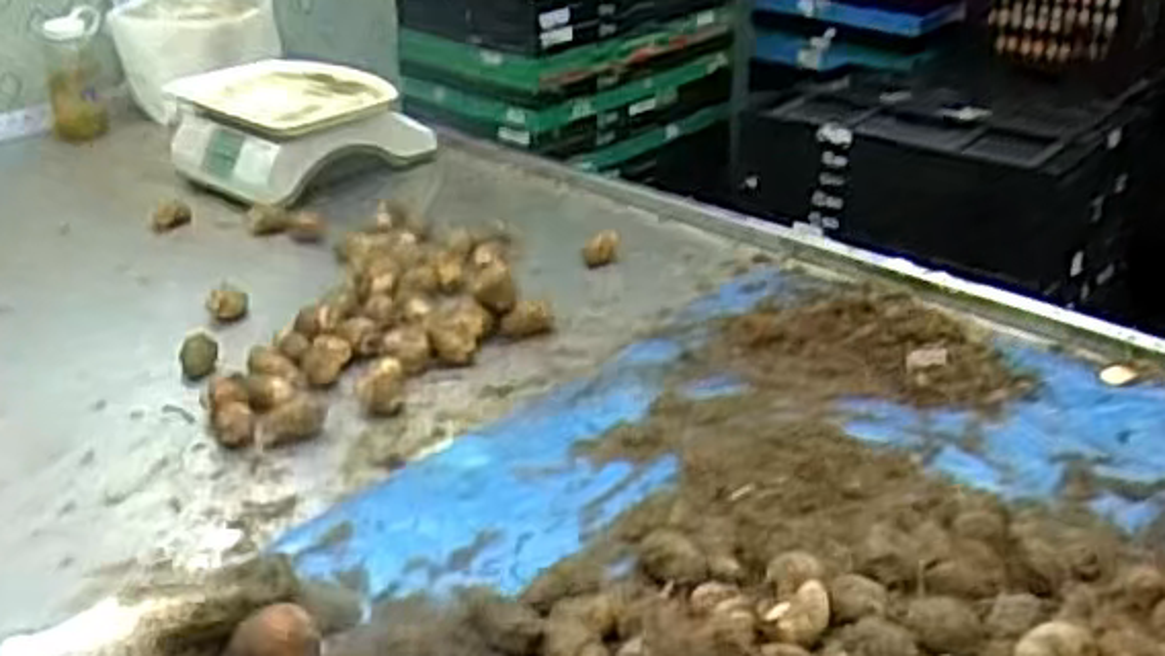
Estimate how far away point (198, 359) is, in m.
1.232
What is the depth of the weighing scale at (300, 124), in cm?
174.0
